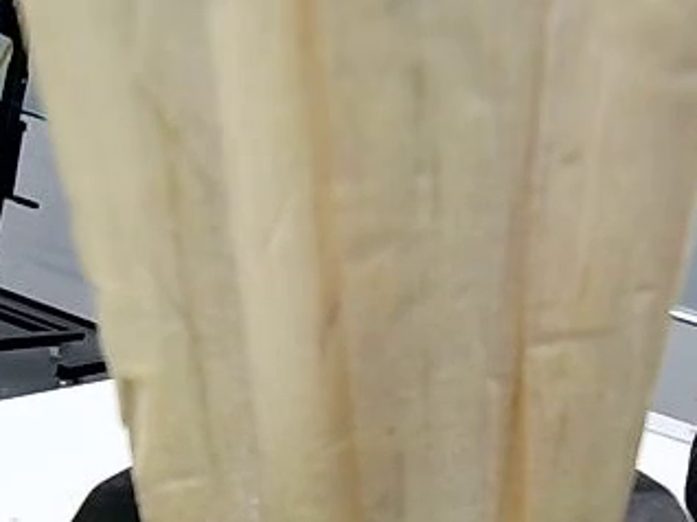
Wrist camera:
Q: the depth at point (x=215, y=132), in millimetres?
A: 50 millimetres
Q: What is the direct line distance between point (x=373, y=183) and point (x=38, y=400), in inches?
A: 20.8 inches
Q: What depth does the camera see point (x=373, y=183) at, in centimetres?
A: 5.0 centimetres
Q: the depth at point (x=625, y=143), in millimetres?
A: 50 millimetres
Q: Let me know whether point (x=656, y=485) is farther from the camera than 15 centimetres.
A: no
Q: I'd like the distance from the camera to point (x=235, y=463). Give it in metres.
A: 0.054 metres
